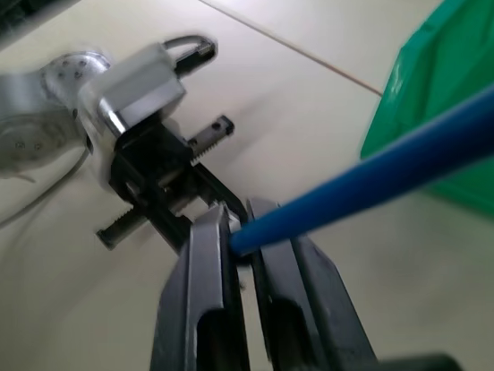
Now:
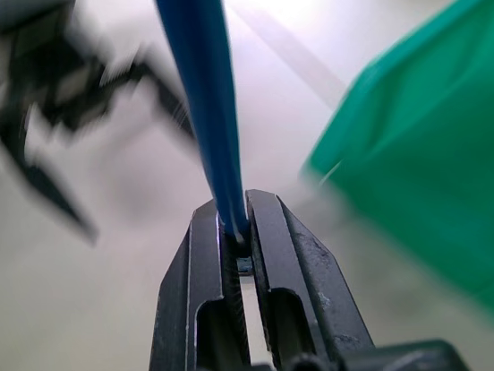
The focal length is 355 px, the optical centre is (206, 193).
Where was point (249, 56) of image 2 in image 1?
[259, 79]
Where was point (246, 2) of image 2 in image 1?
[241, 33]
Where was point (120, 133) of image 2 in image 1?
hidden
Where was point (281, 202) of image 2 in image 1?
on the gripper
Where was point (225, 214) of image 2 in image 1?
on the gripper
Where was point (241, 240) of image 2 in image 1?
on the gripper
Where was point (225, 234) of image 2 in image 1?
on the gripper
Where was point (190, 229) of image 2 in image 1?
on the gripper
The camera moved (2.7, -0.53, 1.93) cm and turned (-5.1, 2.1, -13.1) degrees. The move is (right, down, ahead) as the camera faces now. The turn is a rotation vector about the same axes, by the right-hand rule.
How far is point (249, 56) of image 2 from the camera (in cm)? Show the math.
Same point in image 1: (259, 79)
Lens distortion: small
With the camera's turn undone = (259, 79) rotated by (5.1, -2.1, 13.1) degrees = (276, 58)
Parallax in x = 276 - 249 = 27 px
Pixels from centre = 276 - 206 = 70 px
Depth = (focal length · move right - pixels from centre · move ahead) / parallax = (355 · 2.7 - 70 · 1.93) / 27 = (958.5 - 135.1) / 27 = 823.4 / 27 = 30.5 cm
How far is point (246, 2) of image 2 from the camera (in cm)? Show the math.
Same point in image 1: (241, 33)
Lens distortion: small
With the camera's turn undone = (241, 33) rotated by (5.1, -2.1, 13.1) degrees = (270, 6)
Parallax in x = 270 - 246 = 24 px
Pixels from centre = 270 - 206 = 64 px
Depth = (focal length · move right - pixels from centre · move ahead) / parallax = (355 · 2.7 - 64 · 1.93) / 24 = (958.5 - 123.52) / 24 = 834.98 / 24 = 34.8 cm
